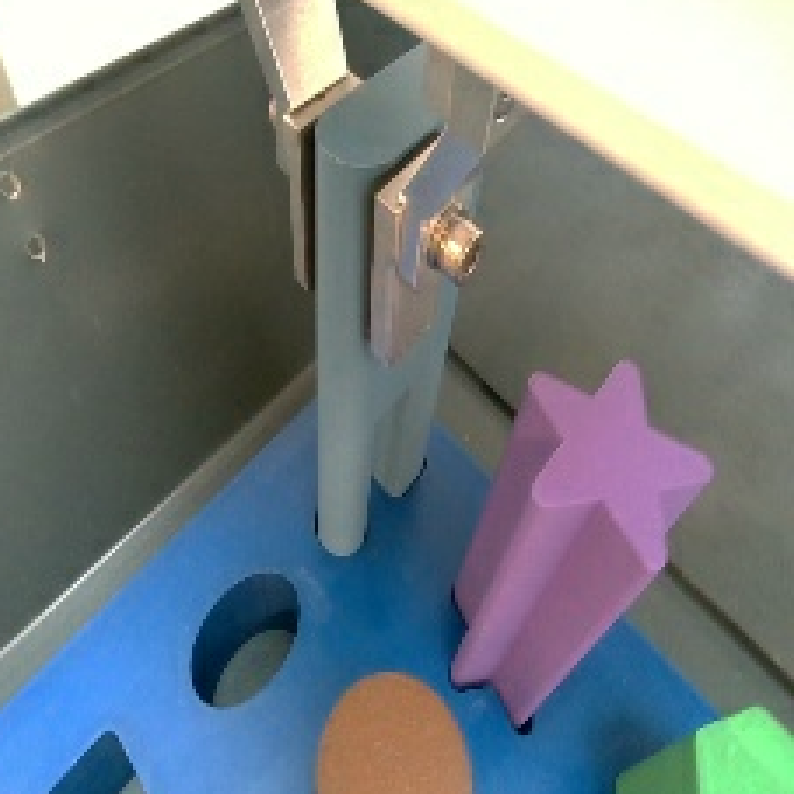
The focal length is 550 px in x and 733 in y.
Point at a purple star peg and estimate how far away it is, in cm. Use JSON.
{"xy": [585, 501], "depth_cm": 12.1}
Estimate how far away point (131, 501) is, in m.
0.267
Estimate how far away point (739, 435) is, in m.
0.251
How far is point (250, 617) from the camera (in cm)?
23.6
